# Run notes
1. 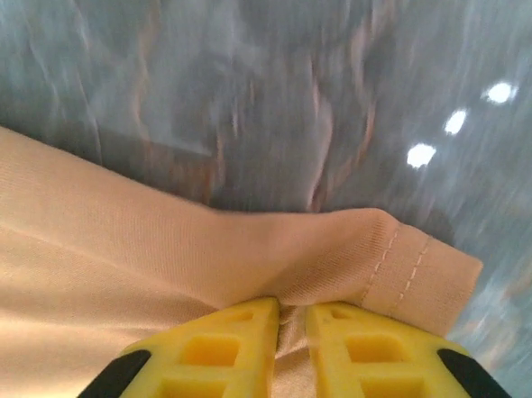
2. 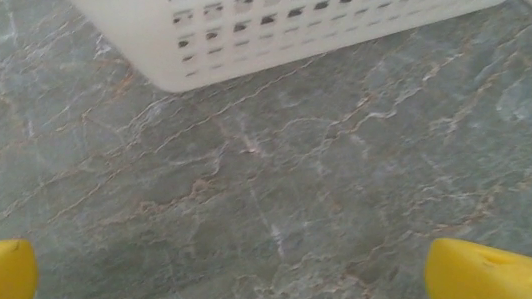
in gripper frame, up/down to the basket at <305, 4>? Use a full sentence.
Relative to where the jaws point in the wrist view, the basket at <305, 4> is 45 millimetres up.

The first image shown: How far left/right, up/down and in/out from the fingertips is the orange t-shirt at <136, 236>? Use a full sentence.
Seen from the gripper's frame, the fingertips reach the orange t-shirt at <136, 236> by moving 37 millimetres left, 25 millimetres up and 1 millimetre back.

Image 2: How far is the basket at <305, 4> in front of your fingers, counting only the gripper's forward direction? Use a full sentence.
Looking down the gripper's axis, the fingertips are behind the basket at <305, 4> by 75 millimetres.

